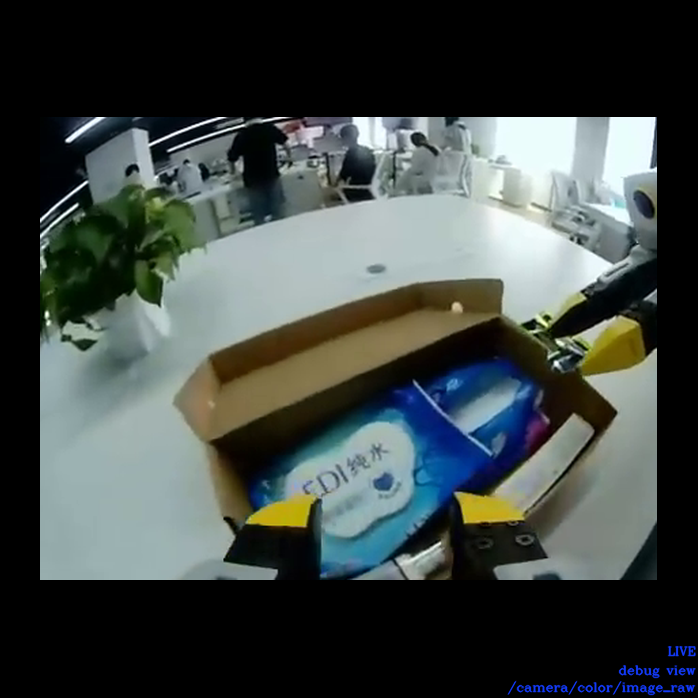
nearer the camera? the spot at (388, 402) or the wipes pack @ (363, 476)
The wipes pack @ (363, 476), by the look of it.

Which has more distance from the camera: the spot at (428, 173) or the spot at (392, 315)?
Farther: the spot at (428, 173)

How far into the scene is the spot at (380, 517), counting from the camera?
About 18.2 cm from the camera.

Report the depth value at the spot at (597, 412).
That's 16.8 cm.

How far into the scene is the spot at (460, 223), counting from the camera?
Maybe 75.4 cm.

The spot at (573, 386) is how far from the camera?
Maybe 19.2 cm.

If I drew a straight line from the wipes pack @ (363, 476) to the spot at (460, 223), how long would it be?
It comes to 79.4 cm.

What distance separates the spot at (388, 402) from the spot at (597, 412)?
My estimate is 18.6 cm.

